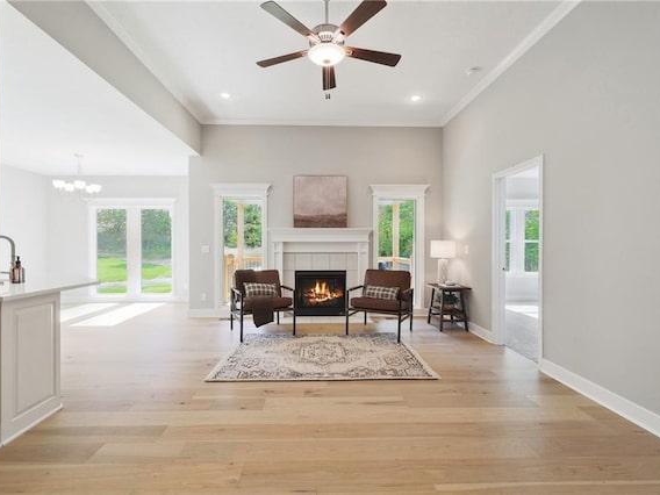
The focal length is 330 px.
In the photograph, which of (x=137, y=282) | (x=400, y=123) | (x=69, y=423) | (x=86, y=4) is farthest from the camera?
(x=137, y=282)

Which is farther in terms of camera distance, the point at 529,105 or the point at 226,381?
the point at 529,105

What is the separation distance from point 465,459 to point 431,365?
1.48 m

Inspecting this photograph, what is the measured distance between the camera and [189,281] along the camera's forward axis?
211 inches

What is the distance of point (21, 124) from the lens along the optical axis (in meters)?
4.04

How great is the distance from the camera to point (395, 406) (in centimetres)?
248

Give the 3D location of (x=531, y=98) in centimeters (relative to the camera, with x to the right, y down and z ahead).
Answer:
(202, -150, 337)

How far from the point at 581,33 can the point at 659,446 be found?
3.02 meters

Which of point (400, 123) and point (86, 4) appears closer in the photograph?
point (86, 4)

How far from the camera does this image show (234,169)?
17.8ft

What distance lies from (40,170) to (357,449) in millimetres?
7941

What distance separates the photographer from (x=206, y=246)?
5.39m

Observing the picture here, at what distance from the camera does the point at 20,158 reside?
560 centimetres

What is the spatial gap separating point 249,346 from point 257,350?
0.18m

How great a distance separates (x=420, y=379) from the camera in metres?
2.97

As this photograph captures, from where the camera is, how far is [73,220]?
22.8 ft

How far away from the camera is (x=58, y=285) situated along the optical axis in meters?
2.27

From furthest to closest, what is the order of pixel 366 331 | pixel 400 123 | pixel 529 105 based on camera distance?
pixel 400 123, pixel 366 331, pixel 529 105

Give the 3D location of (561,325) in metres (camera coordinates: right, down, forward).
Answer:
(2.06, 0.70, 2.99)

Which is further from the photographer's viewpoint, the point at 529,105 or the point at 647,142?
the point at 529,105

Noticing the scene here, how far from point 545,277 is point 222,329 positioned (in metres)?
3.98

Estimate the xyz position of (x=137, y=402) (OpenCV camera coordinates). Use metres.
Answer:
(-1.48, 1.19, 2.49)

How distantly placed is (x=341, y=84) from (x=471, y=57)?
4.91ft
